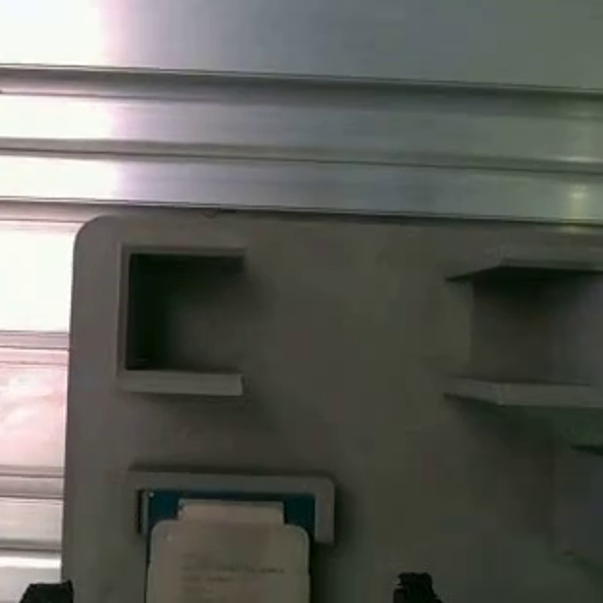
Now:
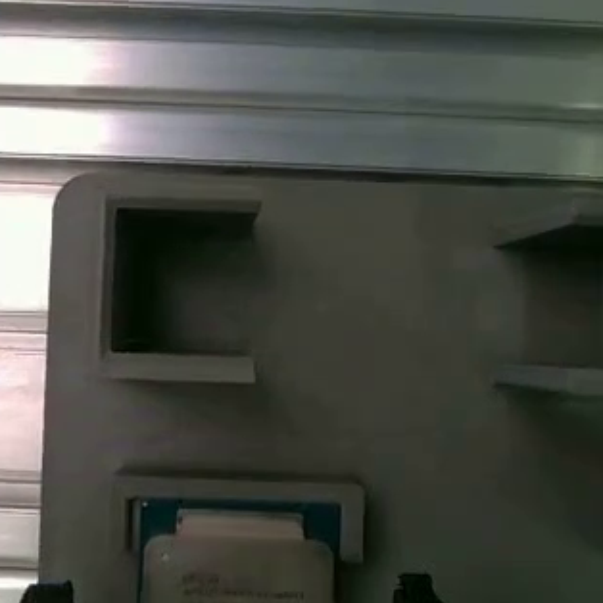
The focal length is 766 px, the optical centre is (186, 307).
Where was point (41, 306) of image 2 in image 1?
[63, 327]
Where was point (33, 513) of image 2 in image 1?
[58, 503]
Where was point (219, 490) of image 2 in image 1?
[214, 483]
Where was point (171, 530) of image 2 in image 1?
[174, 516]
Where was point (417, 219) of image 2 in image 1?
[382, 256]
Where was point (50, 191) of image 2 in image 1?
[72, 229]
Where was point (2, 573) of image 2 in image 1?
[32, 554]
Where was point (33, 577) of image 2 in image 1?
[57, 558]
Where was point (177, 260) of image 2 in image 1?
[179, 290]
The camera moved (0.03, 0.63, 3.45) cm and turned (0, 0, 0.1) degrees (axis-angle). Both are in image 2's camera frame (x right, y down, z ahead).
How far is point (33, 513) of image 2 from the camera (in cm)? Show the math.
In image 1: (58, 503)
Lens distortion: small
Corrected for the turn = (58, 503) rotated by (0, 0, -0.1) degrees = (58, 503)
Disparity in x = 58 - 33 = 25 px
Pixels from centre = 58 - 186 = -128 px
Depth = (focal length * move right - pixels from centre * move ahead) / disparity = (766 * 0.03 - (-128) * 3.45) / 25 = (22.98 - (-441.6)) / 25 = 464.58 / 25 = 18.6 cm
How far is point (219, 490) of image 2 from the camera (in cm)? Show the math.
In image 1: (214, 483)
Lens distortion: small
Corrected for the turn = (214, 483) rotated by (0, 0, -0.1) degrees = (214, 483)
Disparity in y = 483 - 490 = -7 px, too small to triangulate
Depth by eye ≈ 17.2 cm
